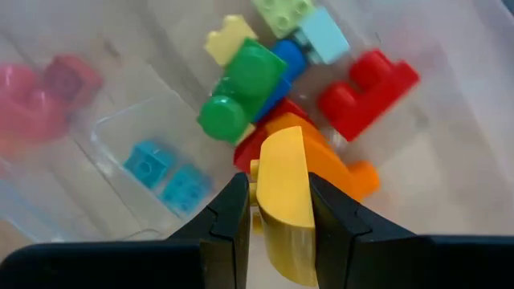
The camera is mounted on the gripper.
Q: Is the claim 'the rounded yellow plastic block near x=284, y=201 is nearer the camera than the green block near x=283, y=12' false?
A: no
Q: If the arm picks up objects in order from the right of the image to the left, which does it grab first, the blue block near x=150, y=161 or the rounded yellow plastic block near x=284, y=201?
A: the rounded yellow plastic block
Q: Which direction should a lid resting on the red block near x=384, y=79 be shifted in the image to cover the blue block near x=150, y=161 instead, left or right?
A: left
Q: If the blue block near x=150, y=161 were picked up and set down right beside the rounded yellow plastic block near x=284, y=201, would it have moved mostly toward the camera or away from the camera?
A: toward the camera
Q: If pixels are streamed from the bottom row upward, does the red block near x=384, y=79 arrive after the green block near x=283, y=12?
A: no
